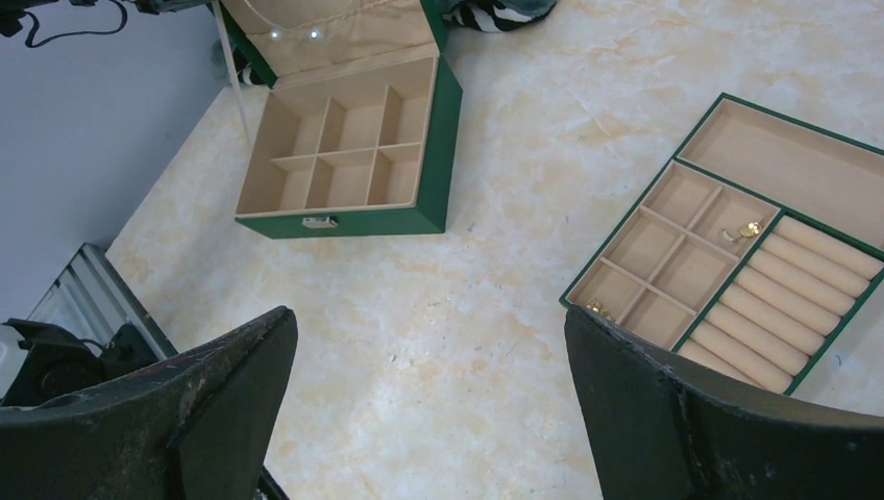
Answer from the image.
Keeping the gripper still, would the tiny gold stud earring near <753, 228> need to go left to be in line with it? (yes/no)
Yes.
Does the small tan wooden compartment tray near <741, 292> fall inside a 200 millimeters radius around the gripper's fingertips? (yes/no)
No.
